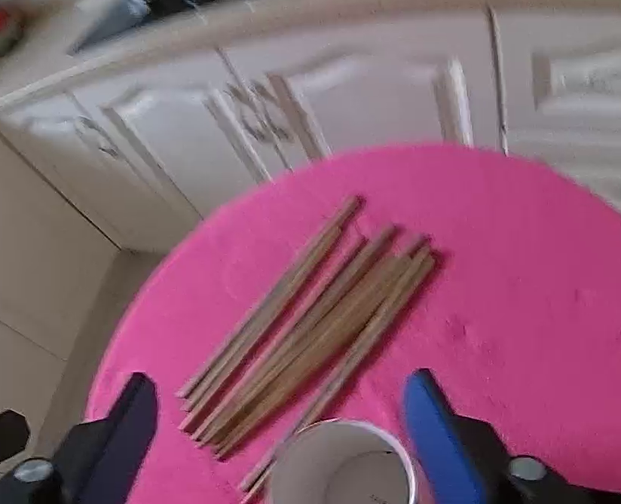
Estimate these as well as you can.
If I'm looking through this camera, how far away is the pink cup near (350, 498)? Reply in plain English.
Looks like 286 mm.

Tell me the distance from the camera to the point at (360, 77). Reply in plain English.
I'd estimate 651 mm.

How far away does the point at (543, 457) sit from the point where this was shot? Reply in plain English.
Estimated at 272 mm.

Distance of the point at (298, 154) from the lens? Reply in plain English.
The depth is 850 mm.

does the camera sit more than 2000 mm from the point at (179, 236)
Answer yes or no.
no

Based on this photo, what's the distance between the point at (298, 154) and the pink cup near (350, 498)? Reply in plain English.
It's about 666 mm.

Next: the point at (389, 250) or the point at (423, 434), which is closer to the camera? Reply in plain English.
The point at (423, 434) is closer.

